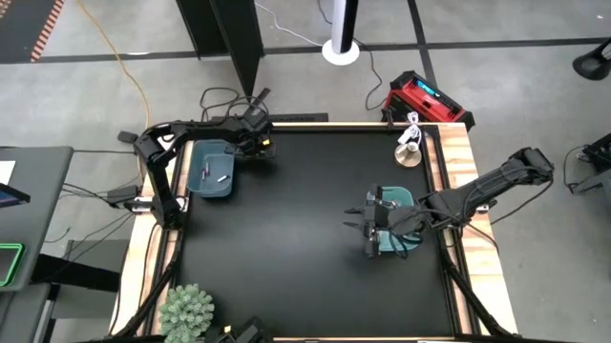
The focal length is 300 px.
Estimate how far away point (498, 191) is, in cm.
78.9
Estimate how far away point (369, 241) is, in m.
0.75
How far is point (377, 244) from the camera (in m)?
0.76
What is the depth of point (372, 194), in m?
0.78
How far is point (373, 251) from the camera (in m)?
0.74
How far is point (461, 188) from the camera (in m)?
0.70
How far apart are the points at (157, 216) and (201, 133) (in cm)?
35.1
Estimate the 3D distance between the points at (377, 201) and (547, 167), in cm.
39.0
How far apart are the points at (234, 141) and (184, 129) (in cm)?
17.0
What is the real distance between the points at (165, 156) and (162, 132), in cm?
8.4
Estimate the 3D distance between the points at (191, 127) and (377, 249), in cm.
55.6
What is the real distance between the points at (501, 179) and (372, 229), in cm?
30.4
